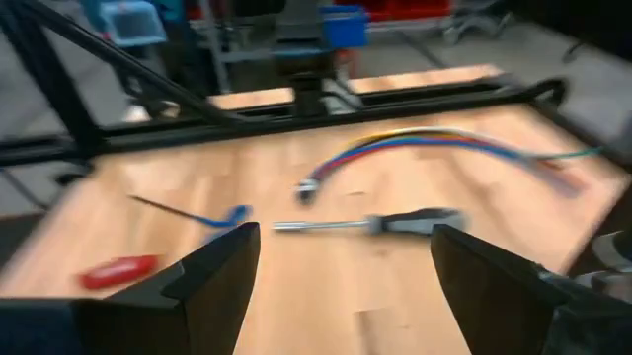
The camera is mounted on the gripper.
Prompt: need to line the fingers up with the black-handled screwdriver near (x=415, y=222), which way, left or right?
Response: right

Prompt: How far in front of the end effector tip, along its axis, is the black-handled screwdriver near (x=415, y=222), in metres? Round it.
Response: 0.20

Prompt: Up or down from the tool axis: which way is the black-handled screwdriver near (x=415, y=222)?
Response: down

